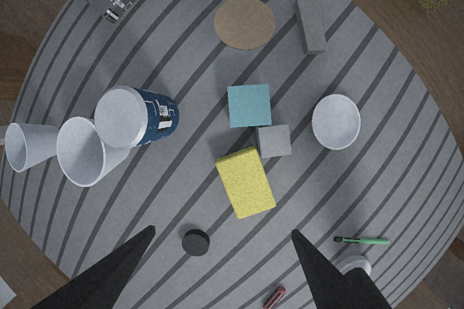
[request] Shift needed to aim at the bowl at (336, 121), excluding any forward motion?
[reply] Right: 0.160 m, up: 0.076 m
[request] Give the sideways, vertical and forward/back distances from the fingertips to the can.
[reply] Left: 0.087 m, up: 0.080 m, forward: 0.059 m
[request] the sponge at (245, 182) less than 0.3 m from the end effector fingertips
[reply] Yes
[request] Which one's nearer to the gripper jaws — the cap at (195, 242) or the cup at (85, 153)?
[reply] The cap
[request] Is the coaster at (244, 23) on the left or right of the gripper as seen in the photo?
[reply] Right
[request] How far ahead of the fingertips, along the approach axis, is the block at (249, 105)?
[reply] 0.131 m
